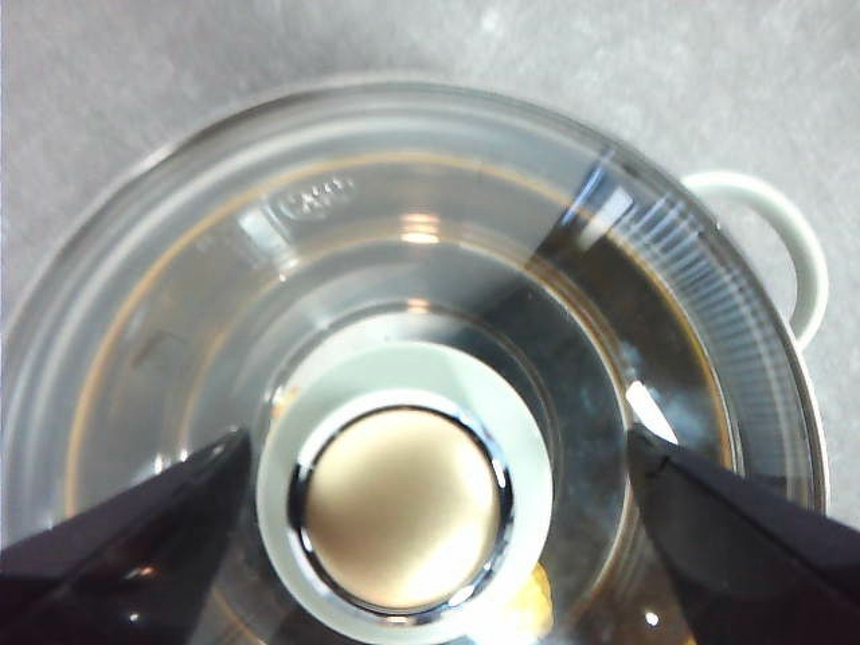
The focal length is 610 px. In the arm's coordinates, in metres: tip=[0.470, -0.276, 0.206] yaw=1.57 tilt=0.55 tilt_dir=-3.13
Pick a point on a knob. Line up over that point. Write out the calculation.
Knob: pixel (399, 504)
Going straight down, the gripper lands at: (439, 446)
Error right in the picture ~ -0.008 m
Error up in the picture ~ -0.012 m
Picture right, in the arm's axes = (cos(yaw), sin(yaw)) = (cos(1.57), sin(1.57)) = (0.001, 1.000)
Picture up, in the arm's axes = (-sin(yaw), cos(yaw)) = (-1.000, 0.001)
Move = error right * picture right + error up * picture up = -0.008 * (0.001, 1.000) + (-0.012) * (-1.000, 0.001) = (0.012, -0.008) m
New position = tip + move = (0.470, -0.276) + (0.012, -0.008) = (0.482, -0.284) m
Distance to move = sqrt(0.012**2 + (-0.008)**2) = 0.014 m
Lined up before the move (within 0.02 m)? 0.014 < 0.02, so yes
